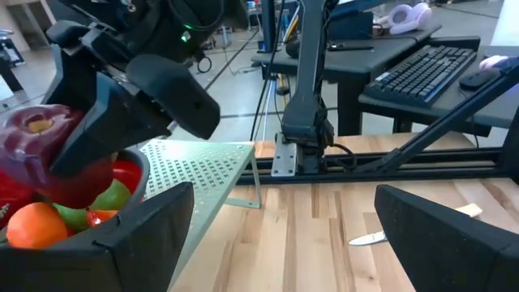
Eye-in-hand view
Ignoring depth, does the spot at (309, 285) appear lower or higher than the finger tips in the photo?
The spot at (309, 285) is lower in the photo.
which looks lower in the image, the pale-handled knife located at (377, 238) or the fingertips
In the image, the pale-handled knife located at (377, 238) appears lower than the fingertips.
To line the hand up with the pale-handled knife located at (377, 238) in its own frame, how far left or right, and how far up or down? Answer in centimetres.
Move 17.0 cm right and 21.5 cm down.
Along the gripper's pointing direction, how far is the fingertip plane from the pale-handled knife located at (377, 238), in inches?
9.4 in ahead.
